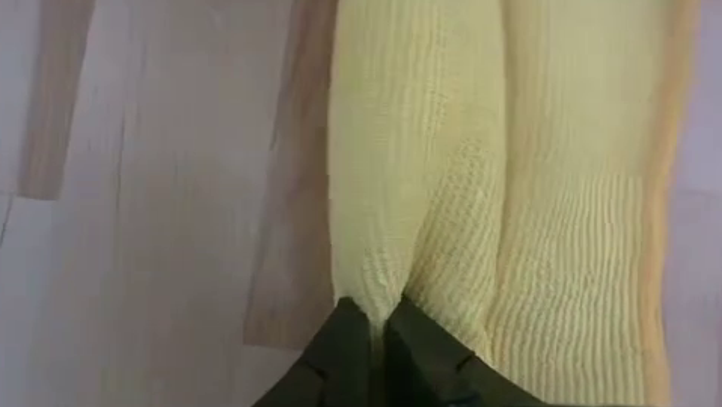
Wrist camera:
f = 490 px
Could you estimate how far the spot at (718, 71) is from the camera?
5.6 inches

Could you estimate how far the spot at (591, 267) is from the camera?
4.8 inches

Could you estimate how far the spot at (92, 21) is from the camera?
3.8 inches

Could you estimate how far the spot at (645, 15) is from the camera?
5.4 inches

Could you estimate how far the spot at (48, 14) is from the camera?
3.8 inches

